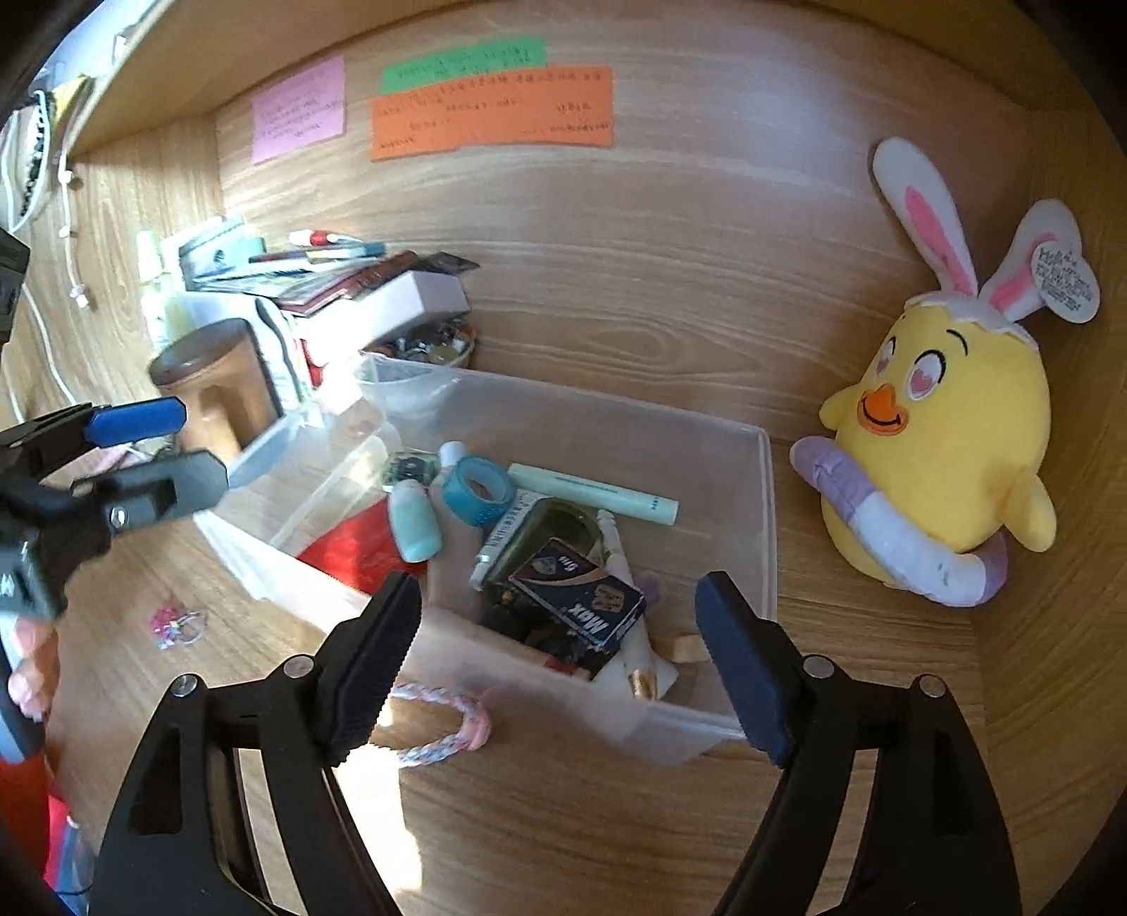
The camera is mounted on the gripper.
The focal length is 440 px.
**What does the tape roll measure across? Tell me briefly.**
3.8 cm

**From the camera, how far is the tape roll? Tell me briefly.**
About 24.4 cm.

